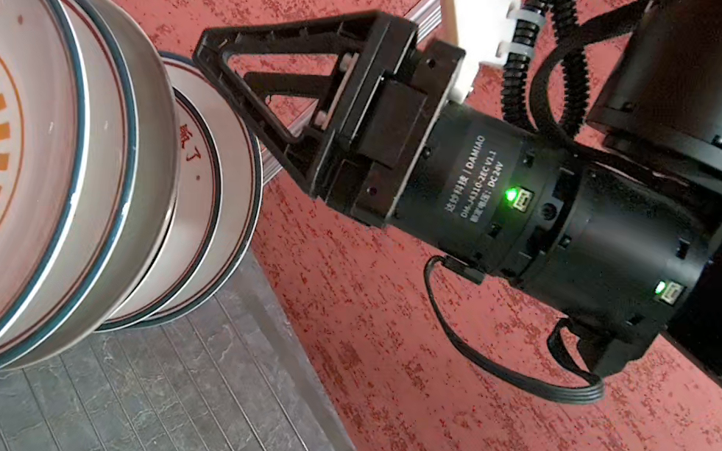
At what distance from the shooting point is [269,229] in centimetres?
86.7

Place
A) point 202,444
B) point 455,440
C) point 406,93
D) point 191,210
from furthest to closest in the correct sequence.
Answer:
point 455,440 > point 202,444 > point 191,210 > point 406,93

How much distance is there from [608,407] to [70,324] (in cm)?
65.0

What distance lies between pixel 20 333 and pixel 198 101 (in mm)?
217

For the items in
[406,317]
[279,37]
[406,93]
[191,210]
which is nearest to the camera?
[406,93]

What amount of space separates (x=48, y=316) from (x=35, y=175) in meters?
0.057

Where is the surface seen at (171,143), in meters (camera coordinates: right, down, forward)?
(-0.096, -0.039, 0.240)

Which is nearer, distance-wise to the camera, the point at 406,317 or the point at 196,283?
the point at 196,283

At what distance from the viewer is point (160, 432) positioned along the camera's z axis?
383 millimetres

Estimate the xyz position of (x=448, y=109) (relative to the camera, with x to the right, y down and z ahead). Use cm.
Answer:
(3.1, -4.0, 19.1)

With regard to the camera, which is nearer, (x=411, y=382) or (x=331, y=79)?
(x=331, y=79)

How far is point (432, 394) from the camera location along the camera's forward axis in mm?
734

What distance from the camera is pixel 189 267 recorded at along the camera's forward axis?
1.080 ft

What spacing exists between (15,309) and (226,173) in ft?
0.665

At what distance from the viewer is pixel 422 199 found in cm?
18.8

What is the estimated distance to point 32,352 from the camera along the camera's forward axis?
0.211 meters

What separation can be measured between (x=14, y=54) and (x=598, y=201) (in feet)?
0.796

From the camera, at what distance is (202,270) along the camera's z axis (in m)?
0.346

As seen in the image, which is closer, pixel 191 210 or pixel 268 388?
pixel 191 210

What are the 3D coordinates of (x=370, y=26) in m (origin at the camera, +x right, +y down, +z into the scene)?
(0.002, -0.066, 0.178)

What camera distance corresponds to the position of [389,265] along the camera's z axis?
0.784 m

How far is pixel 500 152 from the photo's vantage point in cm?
18.7

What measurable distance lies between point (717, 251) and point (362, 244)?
24.68 inches
